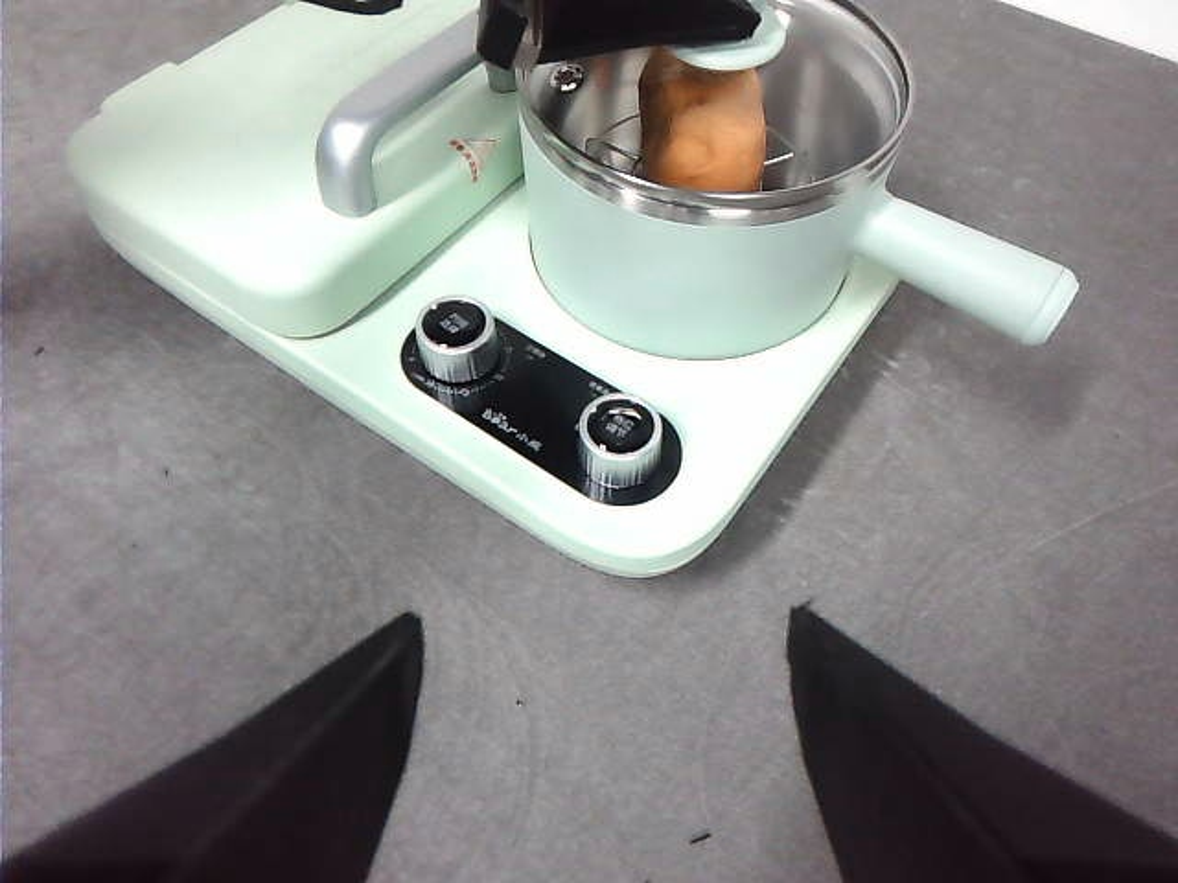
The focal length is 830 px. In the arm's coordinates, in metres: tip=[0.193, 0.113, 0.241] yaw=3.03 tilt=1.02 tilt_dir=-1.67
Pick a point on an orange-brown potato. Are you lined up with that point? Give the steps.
Orange-brown potato: at (702, 114)
Where the gripper would land if lowered vertically: below the picture
Offset right in the picture ≈ 0.036 m
Offset up in the picture ≈ 0.251 m
Picture right, in the arm's axes = (cos(yaw), sin(yaw)) = (cos(3.03), sin(3.03)) = (-0.994, 0.111)
Picture up, in the arm's axes = (-sin(yaw), cos(yaw)) = (-0.111, -0.994)
Move = offset right · picture right + offset up · picture up = 0.036 · (-0.994, 0.111) + 0.251 · (-0.111, -0.994) = (-0.064, -0.245) m
New position = tip + move = (0.193, 0.113) + (-0.064, -0.245) = (0.129, -0.132) m
Length of the move = √((-0.064)² + (-0.245)²) = 0.253 m
Lined up (within 0.02 m)? 0.253 ≥ 0.02, so no
